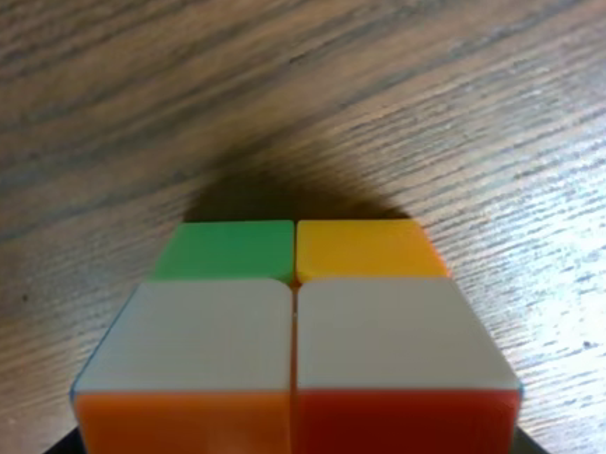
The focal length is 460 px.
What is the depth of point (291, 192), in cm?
9.3
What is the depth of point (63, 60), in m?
0.08
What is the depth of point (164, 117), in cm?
8.8
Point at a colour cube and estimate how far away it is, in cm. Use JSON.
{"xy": [368, 387], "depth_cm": 5.3}
